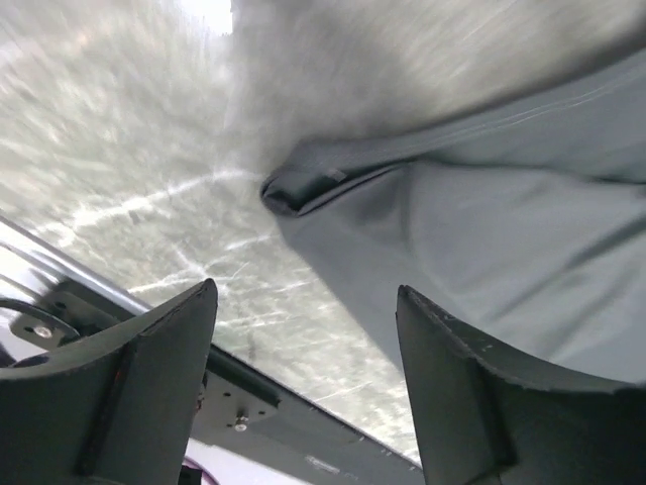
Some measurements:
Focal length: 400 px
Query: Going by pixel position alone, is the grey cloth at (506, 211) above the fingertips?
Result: yes
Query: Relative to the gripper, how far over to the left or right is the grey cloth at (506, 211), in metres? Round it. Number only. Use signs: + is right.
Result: 0.10
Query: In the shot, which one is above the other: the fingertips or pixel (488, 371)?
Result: the fingertips
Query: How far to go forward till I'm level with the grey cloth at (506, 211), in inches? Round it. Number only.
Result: 3
